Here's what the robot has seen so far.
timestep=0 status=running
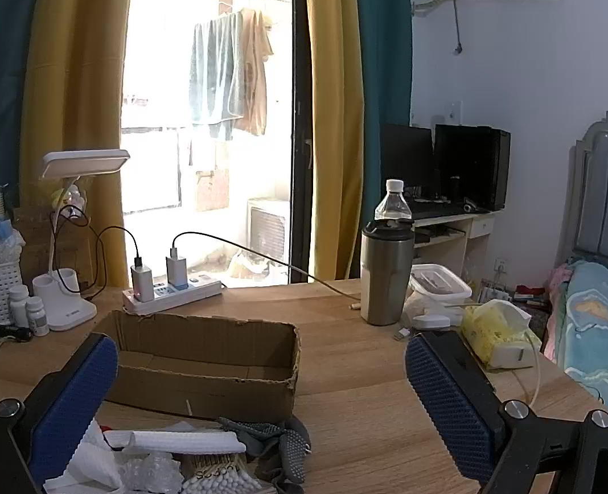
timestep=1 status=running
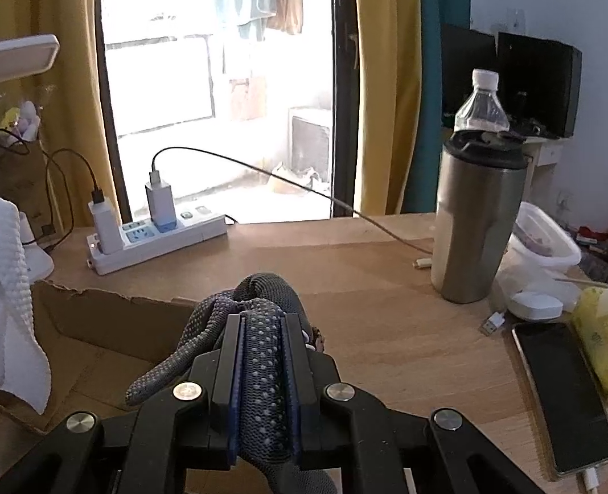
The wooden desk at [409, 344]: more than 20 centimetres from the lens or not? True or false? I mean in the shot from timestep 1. true
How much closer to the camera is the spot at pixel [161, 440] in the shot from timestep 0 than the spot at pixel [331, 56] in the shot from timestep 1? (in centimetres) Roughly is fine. 85 centimetres
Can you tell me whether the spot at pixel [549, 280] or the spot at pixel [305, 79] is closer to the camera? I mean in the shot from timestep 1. the spot at pixel [549, 280]
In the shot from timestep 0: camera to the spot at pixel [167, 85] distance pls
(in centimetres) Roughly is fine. about 176 centimetres
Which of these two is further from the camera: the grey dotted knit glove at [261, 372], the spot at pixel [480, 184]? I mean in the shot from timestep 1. the spot at pixel [480, 184]
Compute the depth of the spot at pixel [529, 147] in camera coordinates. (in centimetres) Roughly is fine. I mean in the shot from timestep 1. about 127 centimetres
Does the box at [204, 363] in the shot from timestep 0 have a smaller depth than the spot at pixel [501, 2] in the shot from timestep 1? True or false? true
